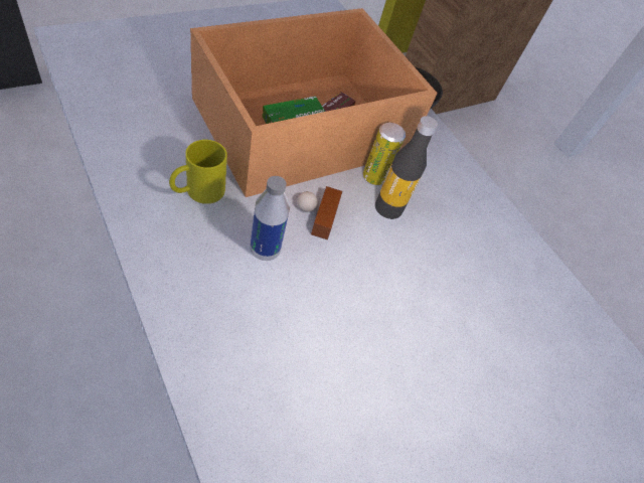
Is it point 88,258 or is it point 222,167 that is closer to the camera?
point 222,167

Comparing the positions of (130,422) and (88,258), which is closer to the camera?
(130,422)

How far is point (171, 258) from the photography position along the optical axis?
87.3cm

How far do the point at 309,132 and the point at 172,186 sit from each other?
264 mm

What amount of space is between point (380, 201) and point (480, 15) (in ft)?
4.402

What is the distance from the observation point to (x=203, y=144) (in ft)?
3.024

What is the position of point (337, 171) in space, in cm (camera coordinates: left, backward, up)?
(-3.3, -106.2, 14.7)

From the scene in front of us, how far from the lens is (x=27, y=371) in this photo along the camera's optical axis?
137.7cm

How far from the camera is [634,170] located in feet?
7.898

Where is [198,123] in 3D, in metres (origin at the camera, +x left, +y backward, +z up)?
(0.262, -1.073, 0.252)

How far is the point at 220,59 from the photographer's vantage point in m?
1.053

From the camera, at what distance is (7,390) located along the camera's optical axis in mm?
1340

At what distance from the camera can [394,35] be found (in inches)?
97.65

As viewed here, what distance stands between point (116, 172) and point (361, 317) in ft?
1.757

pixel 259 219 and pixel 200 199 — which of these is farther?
pixel 200 199

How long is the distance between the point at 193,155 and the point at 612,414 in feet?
2.831

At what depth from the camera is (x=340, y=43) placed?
3.859 feet
